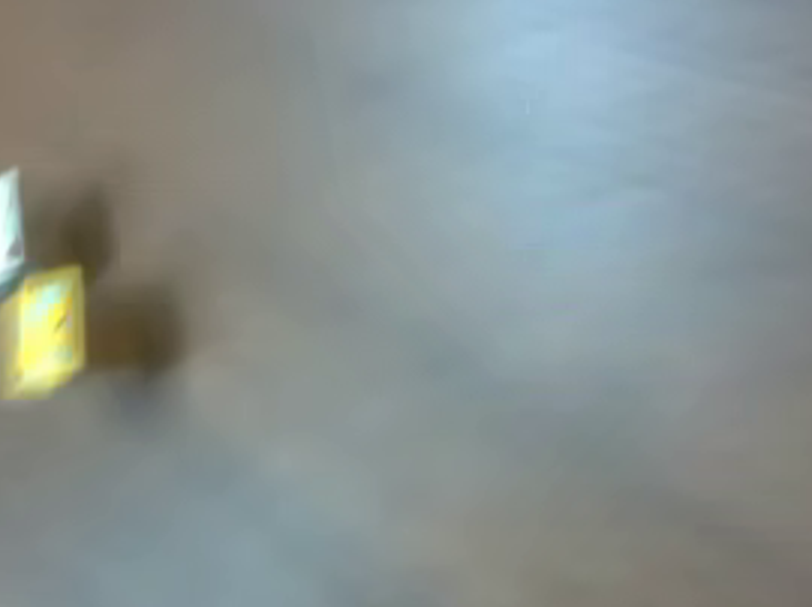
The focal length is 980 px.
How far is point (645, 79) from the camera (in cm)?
19.7
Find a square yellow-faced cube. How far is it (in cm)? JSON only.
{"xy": [43, 314], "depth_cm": 27.9}
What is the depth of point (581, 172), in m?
0.21
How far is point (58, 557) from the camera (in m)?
0.32
